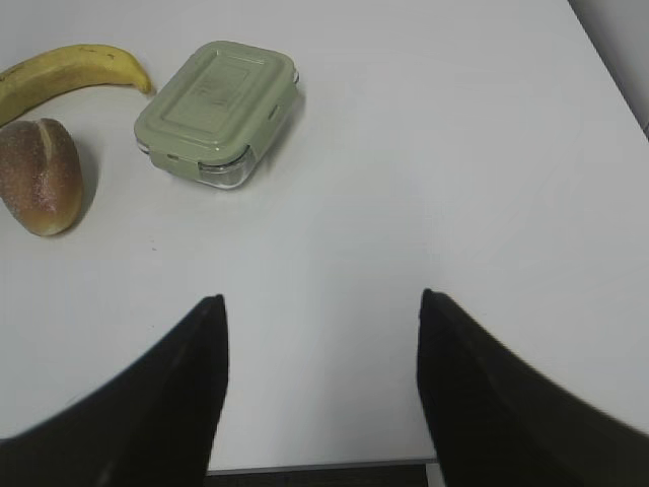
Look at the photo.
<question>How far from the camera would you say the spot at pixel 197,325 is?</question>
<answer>10.0 cm</answer>
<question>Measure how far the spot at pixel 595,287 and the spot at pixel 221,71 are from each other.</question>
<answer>34.9 cm</answer>
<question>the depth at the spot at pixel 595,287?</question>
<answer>36.2 cm</answer>
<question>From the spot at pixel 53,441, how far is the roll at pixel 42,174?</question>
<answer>38.1 cm</answer>
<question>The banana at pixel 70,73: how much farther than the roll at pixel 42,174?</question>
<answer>12.0 cm</answer>
